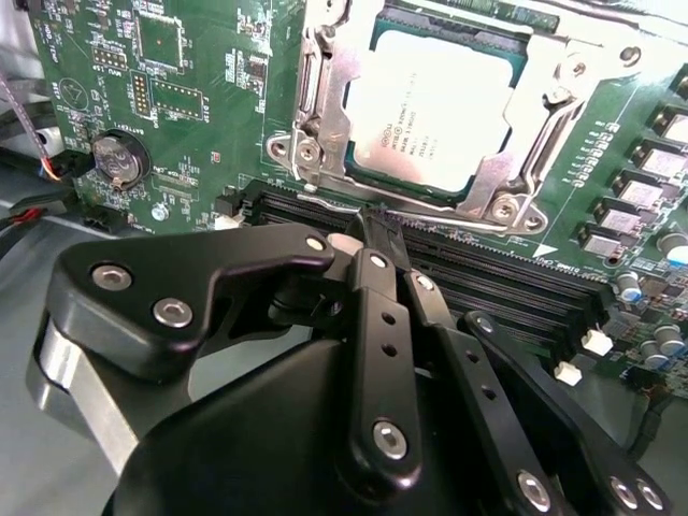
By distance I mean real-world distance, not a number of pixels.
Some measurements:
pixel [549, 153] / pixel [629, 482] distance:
3.5 inches
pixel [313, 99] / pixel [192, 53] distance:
1.8 inches
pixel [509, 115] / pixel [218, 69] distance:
3.7 inches
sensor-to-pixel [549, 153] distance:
5.0 inches
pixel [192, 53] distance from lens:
5.6 inches
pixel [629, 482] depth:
3.2 inches
